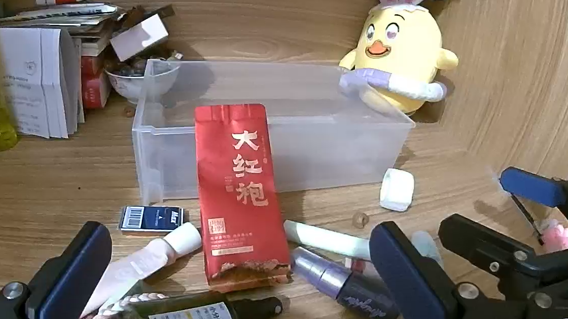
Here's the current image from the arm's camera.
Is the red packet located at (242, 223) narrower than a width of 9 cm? yes
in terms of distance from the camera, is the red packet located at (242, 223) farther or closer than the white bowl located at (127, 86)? closer
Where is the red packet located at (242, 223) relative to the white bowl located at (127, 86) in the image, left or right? right
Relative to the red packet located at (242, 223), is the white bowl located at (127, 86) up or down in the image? up
